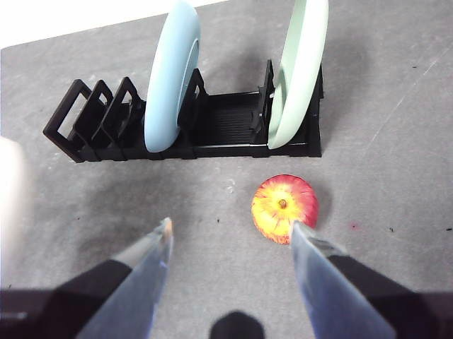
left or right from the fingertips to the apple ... right
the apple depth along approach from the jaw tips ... 17.4 cm
